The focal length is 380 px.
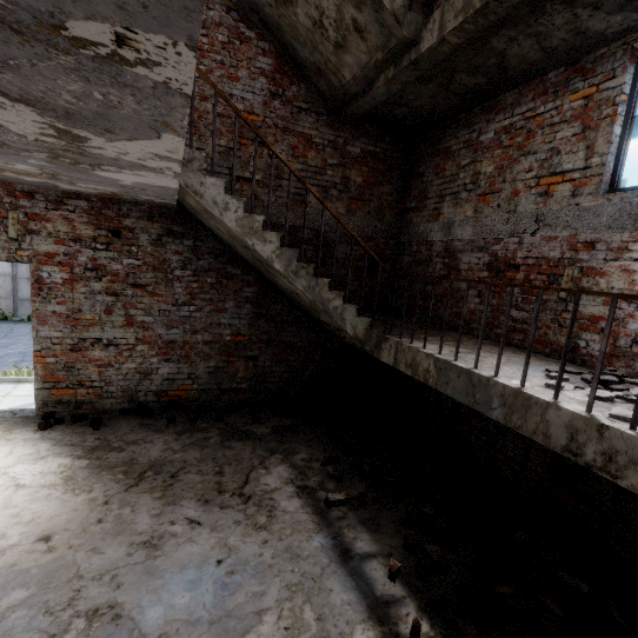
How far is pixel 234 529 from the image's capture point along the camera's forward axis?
3.59 metres

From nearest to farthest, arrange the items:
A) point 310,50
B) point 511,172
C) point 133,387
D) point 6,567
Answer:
point 6,567
point 511,172
point 310,50
point 133,387

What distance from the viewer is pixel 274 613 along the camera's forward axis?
8.94ft

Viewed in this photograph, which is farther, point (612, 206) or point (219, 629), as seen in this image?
point (612, 206)

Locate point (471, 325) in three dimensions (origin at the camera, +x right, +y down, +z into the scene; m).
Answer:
(2.25, 0.10, 5.44)

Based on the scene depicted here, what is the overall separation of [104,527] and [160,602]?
109 centimetres

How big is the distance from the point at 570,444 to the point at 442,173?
5039 millimetres

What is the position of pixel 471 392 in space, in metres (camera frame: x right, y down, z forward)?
(1.36, 0.66, 3.25)

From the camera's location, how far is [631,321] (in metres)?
3.49

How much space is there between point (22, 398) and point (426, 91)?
415 inches

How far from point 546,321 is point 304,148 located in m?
4.58

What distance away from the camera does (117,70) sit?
1.49 metres

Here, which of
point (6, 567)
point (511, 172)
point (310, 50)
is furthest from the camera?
point (310, 50)

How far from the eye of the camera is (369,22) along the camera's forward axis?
4505mm

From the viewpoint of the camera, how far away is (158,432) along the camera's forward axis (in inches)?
214

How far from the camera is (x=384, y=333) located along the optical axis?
15.8 feet

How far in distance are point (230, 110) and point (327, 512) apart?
576 centimetres

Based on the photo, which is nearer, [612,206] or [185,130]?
[185,130]

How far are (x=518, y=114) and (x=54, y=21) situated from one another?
528cm

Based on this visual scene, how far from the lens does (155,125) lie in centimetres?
208

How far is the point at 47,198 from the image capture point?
532cm

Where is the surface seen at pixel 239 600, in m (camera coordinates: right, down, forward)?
(-0.60, 2.16, 2.81)

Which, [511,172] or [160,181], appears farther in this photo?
[511,172]
